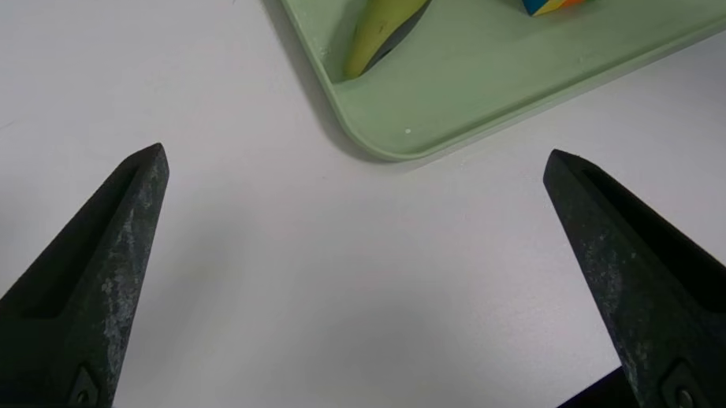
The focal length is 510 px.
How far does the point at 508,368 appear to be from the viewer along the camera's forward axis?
268 millimetres

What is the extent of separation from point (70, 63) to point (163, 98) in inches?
1.87

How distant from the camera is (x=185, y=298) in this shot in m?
0.23

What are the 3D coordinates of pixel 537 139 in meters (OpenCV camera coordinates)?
(0.098, -0.037, 0.295)

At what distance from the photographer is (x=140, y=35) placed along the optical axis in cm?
24.3

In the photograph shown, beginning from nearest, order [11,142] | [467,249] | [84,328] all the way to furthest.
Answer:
[84,328] → [11,142] → [467,249]

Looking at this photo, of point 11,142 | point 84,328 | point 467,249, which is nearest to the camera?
point 84,328

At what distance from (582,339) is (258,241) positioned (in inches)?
7.01

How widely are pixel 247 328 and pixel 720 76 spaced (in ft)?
1.09

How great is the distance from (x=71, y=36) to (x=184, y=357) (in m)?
0.16

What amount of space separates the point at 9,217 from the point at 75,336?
0.606 feet

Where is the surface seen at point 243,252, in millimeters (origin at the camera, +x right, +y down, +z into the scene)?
(-57, 23, 240)

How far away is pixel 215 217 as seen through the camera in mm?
239

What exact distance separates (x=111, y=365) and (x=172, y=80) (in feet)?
0.62

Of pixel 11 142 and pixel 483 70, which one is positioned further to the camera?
pixel 483 70

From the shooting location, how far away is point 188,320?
22.8 centimetres

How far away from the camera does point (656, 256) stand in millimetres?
92

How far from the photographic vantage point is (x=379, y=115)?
0.27 m

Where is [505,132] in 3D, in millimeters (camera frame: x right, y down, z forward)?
(79, -40, 291)

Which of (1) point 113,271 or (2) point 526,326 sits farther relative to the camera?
(2) point 526,326

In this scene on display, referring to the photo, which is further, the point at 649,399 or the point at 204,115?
the point at 204,115

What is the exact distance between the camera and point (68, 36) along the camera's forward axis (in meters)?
0.23

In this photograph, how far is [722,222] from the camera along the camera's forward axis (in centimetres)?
32.0
